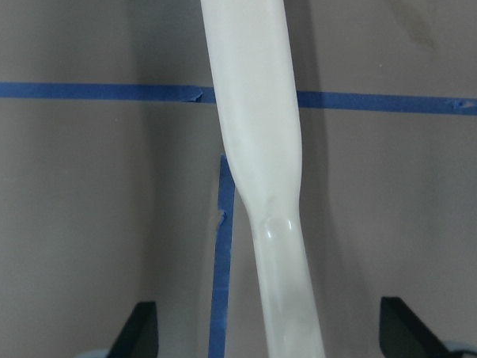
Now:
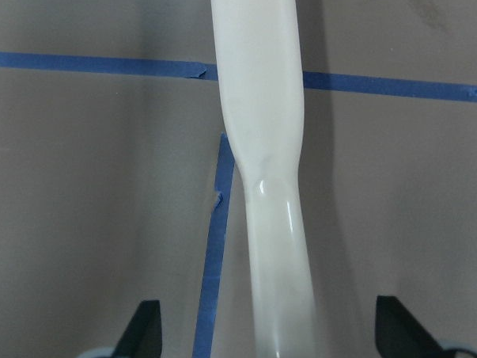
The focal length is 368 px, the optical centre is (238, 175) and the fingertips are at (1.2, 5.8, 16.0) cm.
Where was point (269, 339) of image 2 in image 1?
[281, 357]
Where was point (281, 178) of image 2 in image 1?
[285, 217]
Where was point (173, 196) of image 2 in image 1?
[179, 216]
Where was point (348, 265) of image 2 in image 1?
[345, 270]
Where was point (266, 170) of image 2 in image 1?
[271, 211]
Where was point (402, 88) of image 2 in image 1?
[390, 103]
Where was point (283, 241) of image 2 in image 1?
[290, 277]
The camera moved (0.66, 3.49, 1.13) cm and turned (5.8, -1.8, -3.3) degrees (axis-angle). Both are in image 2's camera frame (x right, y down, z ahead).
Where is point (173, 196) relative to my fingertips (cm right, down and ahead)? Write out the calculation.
In image 1: (179, 216)
Lens distortion: small
With the camera's turn undone = (179, 216) rotated by (-5.8, 1.8, 3.3) degrees = (187, 251)
Shift in y = 251 - 196 = 55 px
Pixels from centre = 251 - 175 = 76 px
Depth = (focal length * move down - pixels from centre * move ahead) / shift = (368 * 3.49 - 76 * 1.13) / 55 = (1284.32 - 85.88) / 55 = 1198.44 / 55 = 21.8 cm
Right of the camera = (x - centre x) * depth / focal length = (173 - 238) * 21.8 / 368 = -3.9 cm
Down from the camera = (y - centre y) * depth / focal length = (196 - 175) * 21.8 / 368 = 1.2 cm
From the fingertips = (right, down, depth) - fingertips = (-3.9, 1.2, 21.8) - (1.2, 5.8, 16.0) = (-5.1, -4.6, 5.8) cm
Between the fingers? no
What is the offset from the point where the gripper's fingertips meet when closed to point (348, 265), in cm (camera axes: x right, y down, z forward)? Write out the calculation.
In image 1: (345, 270)
Lens distortion: small
With the camera's turn undone = (345, 270) rotated by (-5.8, 1.8, 3.3) degrees = (354, 319)
Shift in y = 319 - 265 = 54 px
Pixels from centre = 319 - 175 = 144 px
Depth = (focal length * move down - pixels from centre * move ahead) / shift = (368 * 3.49 - 144 * 1.13) / 54 = (1284.32 - 162.72) / 54 = 1121.6 / 54 = 20.8 cm
Right of the camera = (x - centre x) * depth / focal length = (348 - 238) * 20.8 / 368 = 6.2 cm
Down from the camera = (y - centre y) * depth / focal length = (265 - 175) * 20.8 / 368 = 5.1 cm
From the fingertips = (right, down, depth) - fingertips = (6.2, 5.1, 20.8) - (1.2, 5.8, 16.0) = (5.0, -0.7, 4.8) cm
Between the fingers? no
